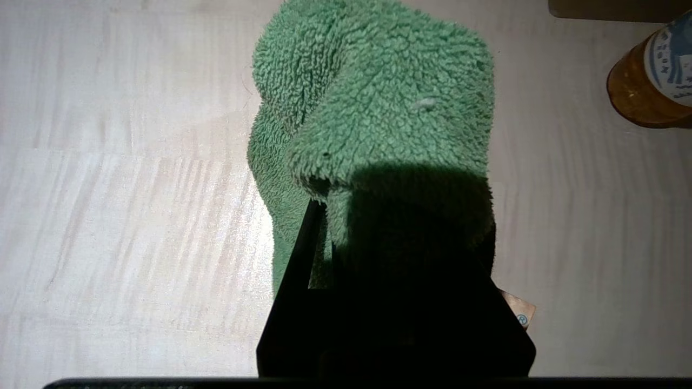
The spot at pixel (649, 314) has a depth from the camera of 26.3 cm.
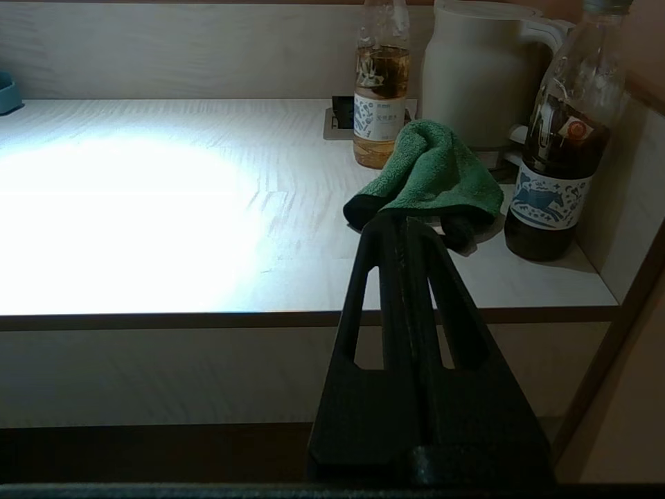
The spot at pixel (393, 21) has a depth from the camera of 48.2 cm.
